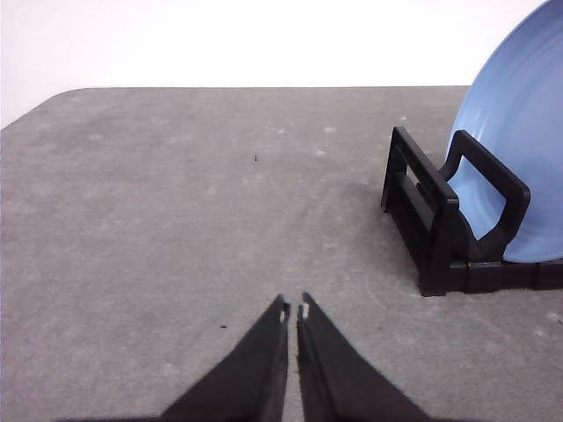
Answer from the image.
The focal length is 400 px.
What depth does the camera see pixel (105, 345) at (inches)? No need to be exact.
about 10 in

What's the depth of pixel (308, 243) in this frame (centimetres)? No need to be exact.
about 33 cm

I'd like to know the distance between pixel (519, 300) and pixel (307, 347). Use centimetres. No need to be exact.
about 24 cm

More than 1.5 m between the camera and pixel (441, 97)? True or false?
false

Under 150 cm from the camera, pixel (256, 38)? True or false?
true

